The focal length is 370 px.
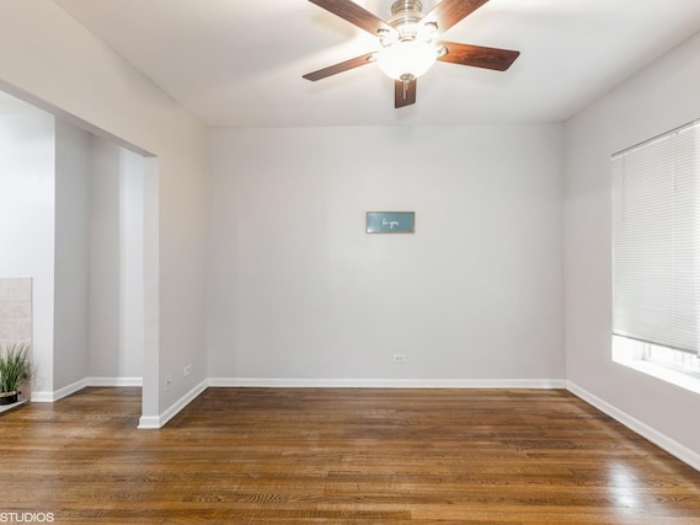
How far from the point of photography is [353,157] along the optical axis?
4.04 metres

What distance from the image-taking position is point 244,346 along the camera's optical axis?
160 inches

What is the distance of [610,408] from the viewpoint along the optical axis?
3240 millimetres

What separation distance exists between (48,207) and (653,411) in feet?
18.6

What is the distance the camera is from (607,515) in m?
2.00

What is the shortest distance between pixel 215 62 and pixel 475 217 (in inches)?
113

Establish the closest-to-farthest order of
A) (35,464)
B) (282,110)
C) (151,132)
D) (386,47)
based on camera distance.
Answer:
(386,47) → (35,464) → (151,132) → (282,110)

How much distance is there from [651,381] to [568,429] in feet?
2.33

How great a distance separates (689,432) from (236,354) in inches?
153

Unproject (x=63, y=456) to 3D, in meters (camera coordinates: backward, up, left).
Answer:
(-2.59, -1.37, 2.02)

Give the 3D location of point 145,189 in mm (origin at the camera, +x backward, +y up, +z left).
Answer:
(-3148, 624, 1753)

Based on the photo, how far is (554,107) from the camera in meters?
3.56

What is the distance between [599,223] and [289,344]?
3.31 m

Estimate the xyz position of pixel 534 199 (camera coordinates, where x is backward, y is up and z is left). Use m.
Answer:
(-4.00, 0.68, -2.01)

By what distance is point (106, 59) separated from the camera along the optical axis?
2.51 meters

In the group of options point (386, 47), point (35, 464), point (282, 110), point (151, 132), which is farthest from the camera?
point (282, 110)

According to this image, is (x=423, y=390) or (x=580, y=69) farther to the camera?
(x=423, y=390)

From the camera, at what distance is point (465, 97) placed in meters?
3.30

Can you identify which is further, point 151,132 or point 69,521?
point 151,132

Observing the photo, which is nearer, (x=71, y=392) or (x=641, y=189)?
(x=641, y=189)

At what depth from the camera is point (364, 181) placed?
13.3 ft

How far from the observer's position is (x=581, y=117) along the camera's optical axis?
367 cm

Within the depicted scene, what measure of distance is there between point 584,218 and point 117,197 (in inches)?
196
